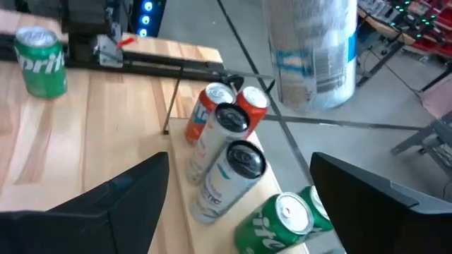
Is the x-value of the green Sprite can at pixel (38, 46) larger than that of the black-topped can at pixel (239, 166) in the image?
no

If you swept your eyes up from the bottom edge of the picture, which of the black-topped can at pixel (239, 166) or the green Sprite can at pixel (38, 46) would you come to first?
the black-topped can

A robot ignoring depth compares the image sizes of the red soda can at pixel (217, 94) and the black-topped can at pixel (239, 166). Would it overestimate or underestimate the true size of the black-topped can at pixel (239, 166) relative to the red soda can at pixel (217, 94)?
overestimate

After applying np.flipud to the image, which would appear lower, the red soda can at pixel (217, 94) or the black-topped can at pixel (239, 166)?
the red soda can

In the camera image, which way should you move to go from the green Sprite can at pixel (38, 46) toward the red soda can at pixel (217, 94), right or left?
right

